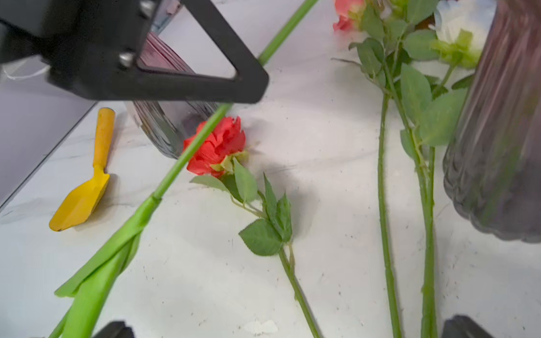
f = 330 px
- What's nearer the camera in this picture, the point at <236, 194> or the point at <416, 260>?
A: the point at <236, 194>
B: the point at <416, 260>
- B
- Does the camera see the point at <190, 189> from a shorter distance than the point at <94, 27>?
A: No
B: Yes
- A
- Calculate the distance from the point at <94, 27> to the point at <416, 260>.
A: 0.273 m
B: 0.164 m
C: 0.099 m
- A
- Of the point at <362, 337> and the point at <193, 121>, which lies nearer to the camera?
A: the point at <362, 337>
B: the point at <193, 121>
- A
